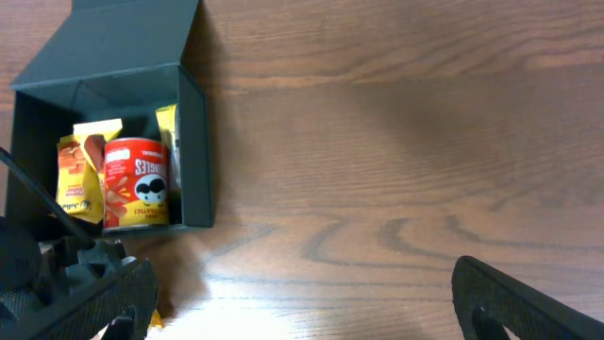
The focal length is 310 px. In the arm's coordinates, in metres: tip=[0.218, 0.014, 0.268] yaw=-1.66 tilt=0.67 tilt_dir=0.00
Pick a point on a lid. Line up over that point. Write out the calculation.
Lid: at (118, 36)
Where the gripper would land: (315, 252)
Offset right in the image ≈ -0.247 m
Offset up in the image ≈ 0.261 m
Image right, in the arm's axes = (cos(yaw), sin(yaw)) = (cos(-1.66), sin(-1.66)) = (-0.089, -0.996)
Image up, in the arm's axes = (-sin(yaw), cos(yaw)) = (0.996, -0.089)
Move = offset right × image right + offset up × image up = -0.247 × (-0.089, -0.996) + 0.261 × (0.996, -0.089) = (0.282, 0.223) m
Goal = tip + move = (0.218, 0.014) + (0.282, 0.223) = (0.500, 0.237) m
Distance to move = √(0.282² + 0.223²) = 0.360 m
Lined up before moving (within 0.02 m)? 0.360 ≥ 0.02, so no
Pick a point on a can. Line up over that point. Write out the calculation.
Can: at (135, 155)
Where the gripper would land: (315, 252)
Offset right in the image ≈ -0.195 m
Offset up in the image ≈ 0.101 m
Image right, in the arm's axes = (cos(yaw), sin(yaw)) = (cos(-1.66), sin(-1.66)) = (-0.089, -0.996)
Image up, in the arm's axes = (-sin(yaw), cos(yaw)) = (0.996, -0.089)
Move = offset right × image right + offset up × image up = -0.195 × (-0.089, -0.996) + 0.101 × (0.996, -0.089) = (0.118, 0.185) m
Goal = tip + move = (0.218, 0.014) + (0.118, 0.185) = (0.336, 0.199) m
Distance to move = √(0.118² + 0.185²) = 0.219 m
Lined up before moving (within 0.02 m)? 0.219 ≥ 0.02, so no
